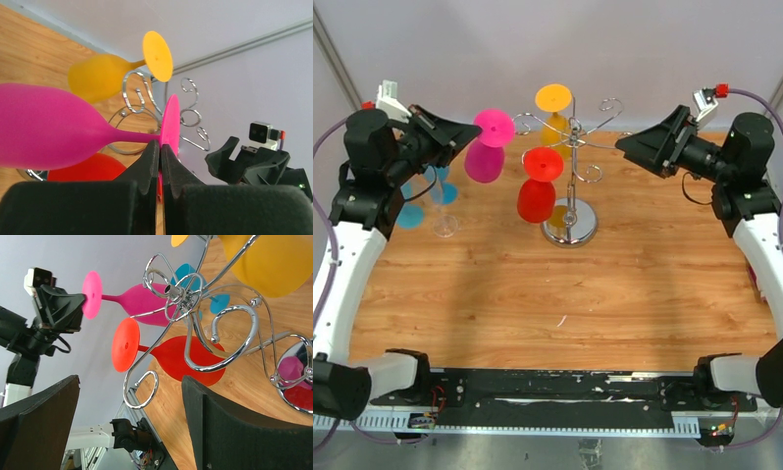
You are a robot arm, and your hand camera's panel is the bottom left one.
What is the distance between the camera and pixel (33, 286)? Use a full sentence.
Pixel (33, 286) lies at roughly 0.40 metres from the camera.
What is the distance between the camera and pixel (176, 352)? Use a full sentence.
Pixel (176, 352) lies at roughly 0.32 metres from the camera.
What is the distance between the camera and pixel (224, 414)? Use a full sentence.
Pixel (224, 414) lies at roughly 0.08 metres from the camera.
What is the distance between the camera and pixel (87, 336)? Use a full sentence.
Pixel (87, 336) lies at roughly 0.82 metres from the camera.
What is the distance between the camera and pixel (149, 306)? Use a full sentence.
Pixel (149, 306) lies at roughly 0.38 metres from the camera.
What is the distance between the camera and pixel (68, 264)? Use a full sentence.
Pixel (68, 264) lies at roughly 0.71 metres from the camera.
